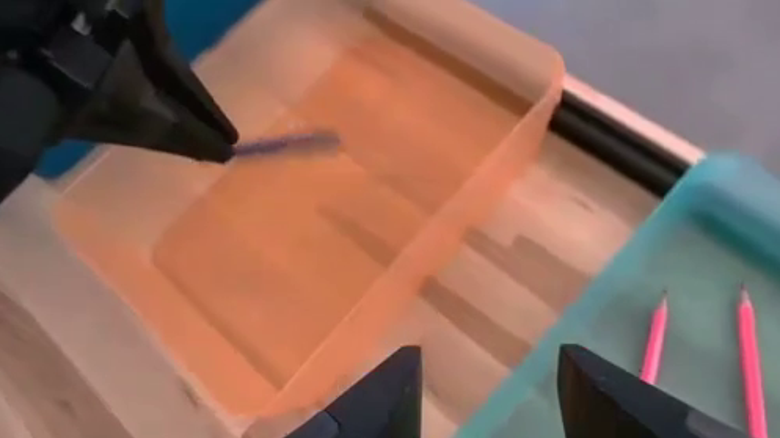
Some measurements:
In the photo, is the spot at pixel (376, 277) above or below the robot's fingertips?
The spot at pixel (376, 277) appears above the robot's fingertips in the photo.
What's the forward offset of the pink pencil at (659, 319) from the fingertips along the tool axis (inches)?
Still 6.7 in.
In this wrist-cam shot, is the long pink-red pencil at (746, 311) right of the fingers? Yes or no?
yes
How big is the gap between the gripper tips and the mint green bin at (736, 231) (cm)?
My estimate: 24.3 cm.
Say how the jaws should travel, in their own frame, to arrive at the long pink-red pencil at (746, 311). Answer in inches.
Shift 6.2 in right, 2.5 in down and 6.5 in forward.
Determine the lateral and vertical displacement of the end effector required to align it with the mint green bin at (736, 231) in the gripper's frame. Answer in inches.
To line the gripper up with the mint green bin at (736, 231) in its own frame, it should move 6.1 in right and 0.8 in down.
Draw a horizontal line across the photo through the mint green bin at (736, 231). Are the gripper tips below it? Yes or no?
Yes.
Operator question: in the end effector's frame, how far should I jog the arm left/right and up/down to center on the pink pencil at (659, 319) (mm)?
Aligning the claw with the pink pencil at (659, 319) in the gripper's own frame takes 110 mm right and 69 mm down.
